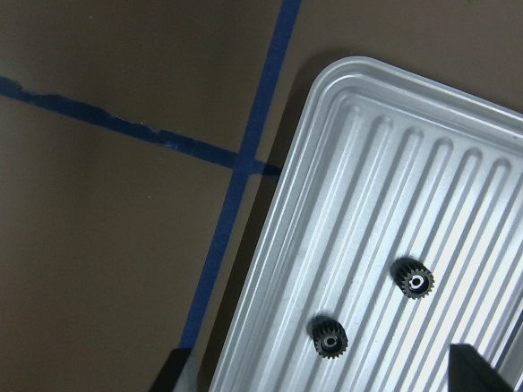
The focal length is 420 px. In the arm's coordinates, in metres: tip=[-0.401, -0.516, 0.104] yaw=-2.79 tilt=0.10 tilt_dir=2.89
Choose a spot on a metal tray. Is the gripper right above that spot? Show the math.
Metal tray: pixel (407, 166)
Spot straight below the gripper: (295, 272)
Error right in the image ≈ 0.070 m
Error up in the image ≈ 0.065 m
Image right, in the arm's axes = (cos(yaw), sin(yaw)) = (cos(-2.79), sin(-2.79)) = (-0.939, -0.344)
Image up, in the arm's axes = (-sin(yaw), cos(yaw)) = (0.344, -0.939)
Move = error right · image right + error up · image up = 0.070 · (-0.939, -0.344) + 0.065 · (0.344, -0.939) = (-0.043, -0.085) m
New position = tip + move = (-0.401, -0.516) + (-0.043, -0.085) = (-0.444, -0.601) m
Length of the move = √((-0.043)² + (-0.085)²) = 0.095 m
Lined up (within 0.02 m)? 0.095 ≥ 0.02, so no
